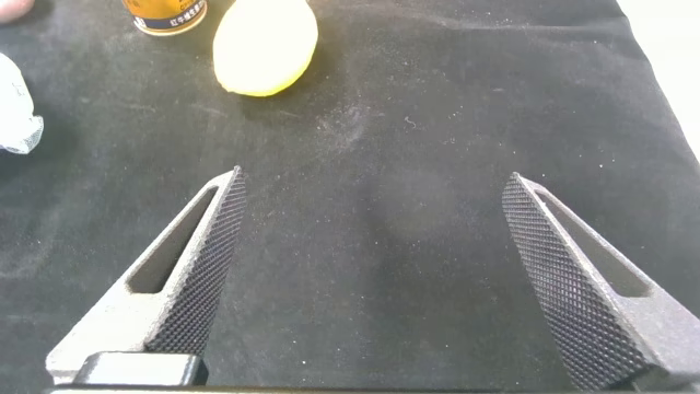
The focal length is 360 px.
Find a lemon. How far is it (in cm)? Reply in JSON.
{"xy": [265, 46], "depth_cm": 23.9}
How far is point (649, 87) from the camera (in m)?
0.282
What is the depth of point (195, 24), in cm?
30.9
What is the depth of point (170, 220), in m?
0.231
